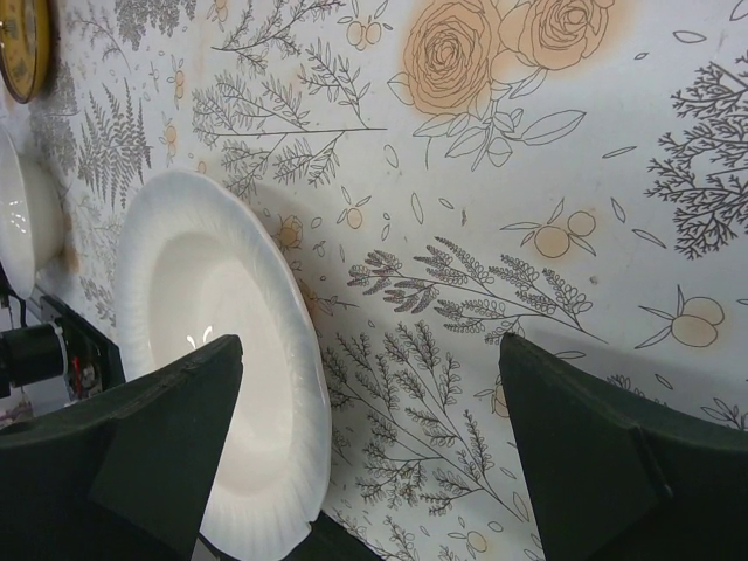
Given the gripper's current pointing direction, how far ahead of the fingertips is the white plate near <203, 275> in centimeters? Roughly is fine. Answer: approx. 10 centimetres
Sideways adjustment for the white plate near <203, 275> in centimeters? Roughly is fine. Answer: 10 centimetres left
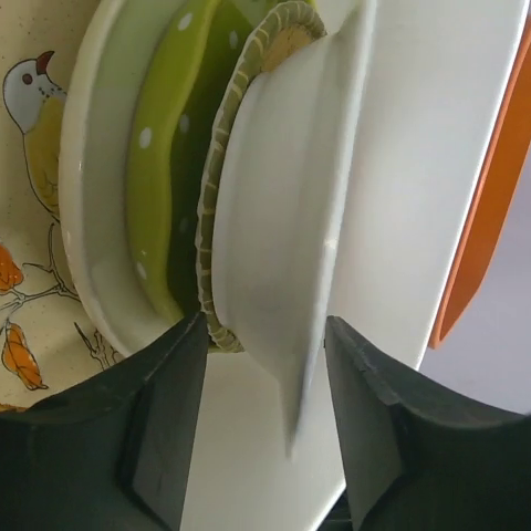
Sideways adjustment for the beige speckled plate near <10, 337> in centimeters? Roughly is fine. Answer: 10 centimetres left
